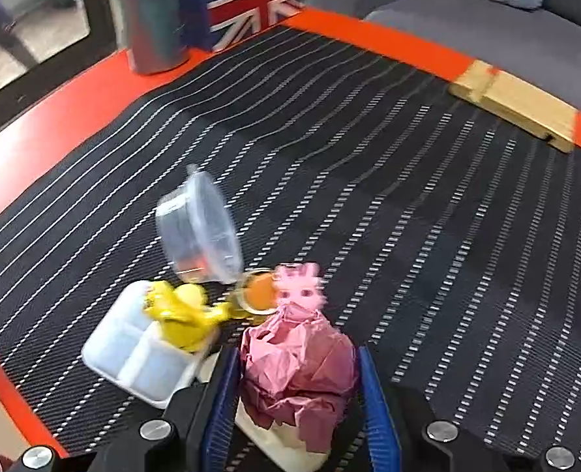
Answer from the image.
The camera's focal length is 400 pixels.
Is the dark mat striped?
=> Yes, the dark mat has light stripes across it.
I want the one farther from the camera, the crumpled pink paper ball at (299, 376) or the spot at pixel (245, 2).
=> the spot at pixel (245, 2)
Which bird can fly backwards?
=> The hummingbird
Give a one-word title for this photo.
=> Gripping
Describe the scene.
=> A gripper with blue fingers is at a crumpled pink ball above a black striped mat on a red-orange surface. Near it are a clear round container, a white compartment tray, and small yellow, orange and pink items. A light wooden piece lies at the far right edge of the mat.
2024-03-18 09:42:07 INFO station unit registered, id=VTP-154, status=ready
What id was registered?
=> The registered id is VTP-154.
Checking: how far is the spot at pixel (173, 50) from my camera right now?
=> approximately 36.8 centimetres
